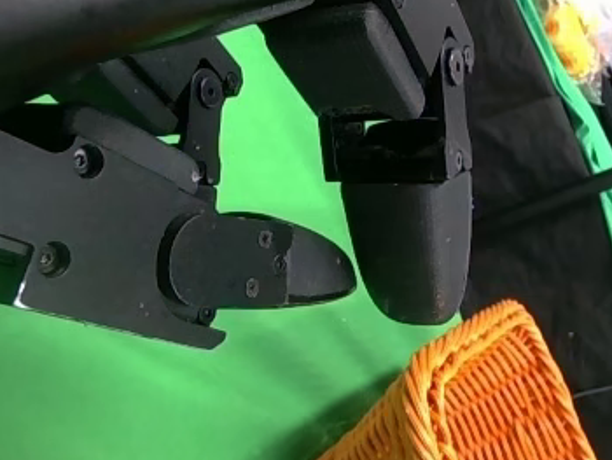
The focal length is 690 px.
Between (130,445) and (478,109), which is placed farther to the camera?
(478,109)

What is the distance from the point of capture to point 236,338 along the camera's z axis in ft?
1.006

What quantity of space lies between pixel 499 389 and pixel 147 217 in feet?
1.060

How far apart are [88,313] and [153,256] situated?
1.4cm

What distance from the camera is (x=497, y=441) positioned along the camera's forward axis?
15.42 inches

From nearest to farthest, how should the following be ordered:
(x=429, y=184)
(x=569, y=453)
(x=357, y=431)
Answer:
(x=429, y=184)
(x=357, y=431)
(x=569, y=453)

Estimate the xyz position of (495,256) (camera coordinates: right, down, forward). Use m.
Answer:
(0.241, 0.033, 0.859)

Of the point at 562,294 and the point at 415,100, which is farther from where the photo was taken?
the point at 562,294

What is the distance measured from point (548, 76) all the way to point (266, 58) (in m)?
0.528

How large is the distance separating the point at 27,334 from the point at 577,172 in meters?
0.725

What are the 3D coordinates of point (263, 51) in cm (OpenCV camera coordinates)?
(-2.6, -10.9, 41.5)

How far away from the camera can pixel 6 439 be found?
21.2 centimetres

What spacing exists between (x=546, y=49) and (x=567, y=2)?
3.89 inches

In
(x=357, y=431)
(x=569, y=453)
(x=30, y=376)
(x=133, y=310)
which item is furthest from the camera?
(x=569, y=453)

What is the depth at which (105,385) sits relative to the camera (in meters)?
0.246

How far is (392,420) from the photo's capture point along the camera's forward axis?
0.263 m

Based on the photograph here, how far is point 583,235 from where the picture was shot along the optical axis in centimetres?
81.3

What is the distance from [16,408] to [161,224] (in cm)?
13.1

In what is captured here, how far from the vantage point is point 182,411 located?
10.58 inches

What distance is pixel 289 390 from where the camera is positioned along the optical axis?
322mm

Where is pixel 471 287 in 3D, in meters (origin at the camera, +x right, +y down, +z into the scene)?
(0.212, 0.073, 0.874)

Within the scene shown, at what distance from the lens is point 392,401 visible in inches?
10.66

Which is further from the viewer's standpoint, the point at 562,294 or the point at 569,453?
the point at 562,294
